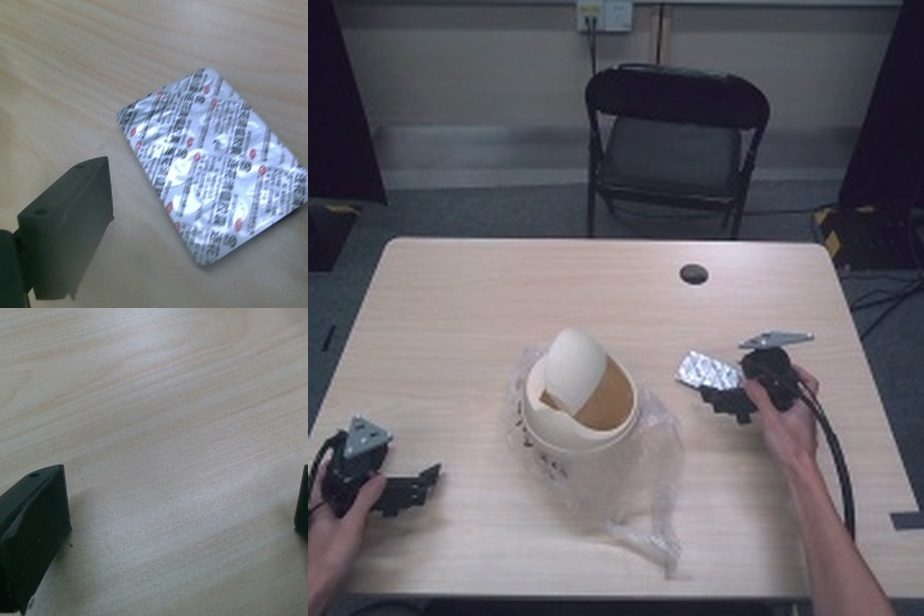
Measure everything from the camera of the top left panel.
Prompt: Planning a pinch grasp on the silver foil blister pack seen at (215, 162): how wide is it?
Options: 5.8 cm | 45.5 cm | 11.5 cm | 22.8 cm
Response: 5.8 cm

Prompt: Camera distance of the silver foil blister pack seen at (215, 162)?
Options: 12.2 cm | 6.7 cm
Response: 12.2 cm

